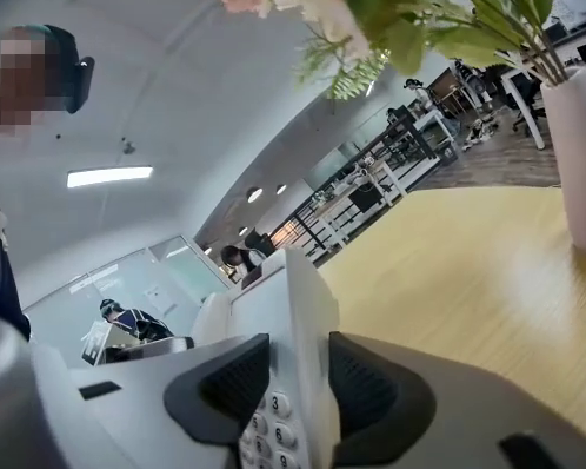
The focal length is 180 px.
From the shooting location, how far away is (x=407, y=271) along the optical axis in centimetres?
23.9

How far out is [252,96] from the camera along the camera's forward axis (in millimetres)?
2742

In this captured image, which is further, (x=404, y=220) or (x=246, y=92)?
(x=246, y=92)

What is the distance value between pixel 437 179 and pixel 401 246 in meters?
2.615

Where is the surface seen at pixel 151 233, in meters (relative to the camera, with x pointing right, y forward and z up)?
(-2.769, 2.967, 0.050)

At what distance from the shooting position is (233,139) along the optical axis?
3.008 m

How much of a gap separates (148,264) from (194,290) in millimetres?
959

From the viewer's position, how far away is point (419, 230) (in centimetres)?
29.4

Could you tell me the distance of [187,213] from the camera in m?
3.583

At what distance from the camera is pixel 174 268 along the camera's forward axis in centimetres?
298.1

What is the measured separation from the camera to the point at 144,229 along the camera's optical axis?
9.526 feet

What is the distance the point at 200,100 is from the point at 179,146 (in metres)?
1.025

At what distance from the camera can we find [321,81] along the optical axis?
2494 mm

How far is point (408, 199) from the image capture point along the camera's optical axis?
1.425 feet

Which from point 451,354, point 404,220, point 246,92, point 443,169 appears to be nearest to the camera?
point 451,354

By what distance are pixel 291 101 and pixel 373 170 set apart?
6.787 feet

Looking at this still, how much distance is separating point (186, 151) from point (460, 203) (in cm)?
419.3

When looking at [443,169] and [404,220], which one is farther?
[443,169]

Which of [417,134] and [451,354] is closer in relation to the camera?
[451,354]

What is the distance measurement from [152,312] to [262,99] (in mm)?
3914

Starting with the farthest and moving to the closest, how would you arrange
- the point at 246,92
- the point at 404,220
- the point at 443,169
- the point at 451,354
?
the point at 246,92 > the point at 443,169 > the point at 404,220 > the point at 451,354

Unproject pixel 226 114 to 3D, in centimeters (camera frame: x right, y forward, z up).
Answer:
(-123.5, 289.8, 223.0)

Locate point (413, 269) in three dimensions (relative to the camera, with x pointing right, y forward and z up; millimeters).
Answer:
(182, 233, -50)
